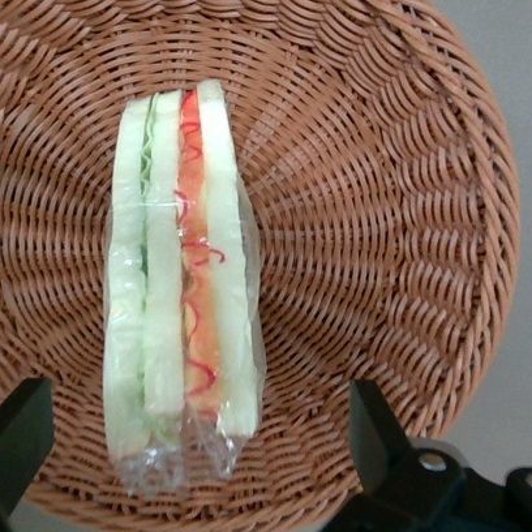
In the eye-in-hand camera, the up/down gap between the gripper's aim and the sandwich at pixel 180,297 is 2.6 cm up.
Taken left-right from the claw, the sandwich at pixel 180,297 is located 0.9 cm left.
In this image, the depth of the sandwich at pixel 180,297 is roughly 17.2 cm.
